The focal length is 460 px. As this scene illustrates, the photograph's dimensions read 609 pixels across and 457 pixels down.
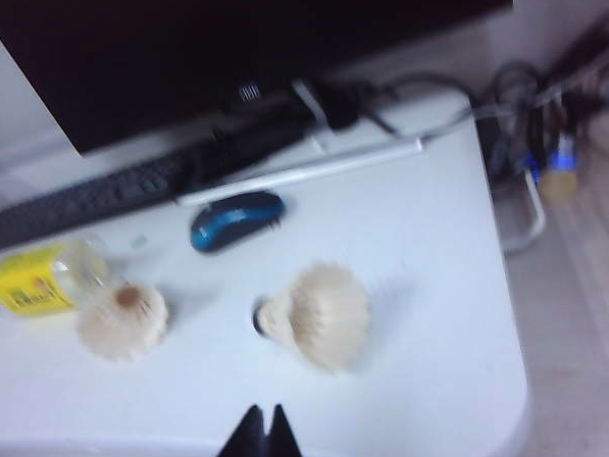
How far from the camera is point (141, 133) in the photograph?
0.582 meters

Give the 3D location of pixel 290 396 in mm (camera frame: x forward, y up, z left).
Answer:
(274, -99, 8)

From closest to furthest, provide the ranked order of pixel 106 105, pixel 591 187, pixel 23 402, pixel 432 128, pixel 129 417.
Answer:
pixel 129 417, pixel 23 402, pixel 591 187, pixel 432 128, pixel 106 105

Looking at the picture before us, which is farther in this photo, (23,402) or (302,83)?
(302,83)

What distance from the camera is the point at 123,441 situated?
0.301m

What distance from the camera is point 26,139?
2.472 ft

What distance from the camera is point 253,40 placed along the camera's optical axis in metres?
0.478

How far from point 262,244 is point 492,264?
206mm

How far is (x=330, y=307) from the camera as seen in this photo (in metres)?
0.310

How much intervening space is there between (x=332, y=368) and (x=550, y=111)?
35.1 centimetres

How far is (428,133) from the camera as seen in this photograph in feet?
1.512

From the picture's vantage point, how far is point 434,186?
0.393 metres

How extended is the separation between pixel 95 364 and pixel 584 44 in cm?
57.3

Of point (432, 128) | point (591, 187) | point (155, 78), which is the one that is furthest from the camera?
point (155, 78)

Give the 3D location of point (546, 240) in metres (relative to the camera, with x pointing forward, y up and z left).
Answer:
(0.375, -0.010, -0.197)

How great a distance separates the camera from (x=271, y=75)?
0.497 m

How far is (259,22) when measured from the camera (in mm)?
465

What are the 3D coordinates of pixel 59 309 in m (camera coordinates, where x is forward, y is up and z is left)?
(0.465, -0.080, 0.242)

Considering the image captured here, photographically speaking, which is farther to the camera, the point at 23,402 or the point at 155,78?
the point at 155,78

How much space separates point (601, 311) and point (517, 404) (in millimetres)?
133

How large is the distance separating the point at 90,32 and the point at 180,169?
0.180 m

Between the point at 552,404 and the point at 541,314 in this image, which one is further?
the point at 541,314

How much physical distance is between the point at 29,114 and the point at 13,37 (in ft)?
0.709
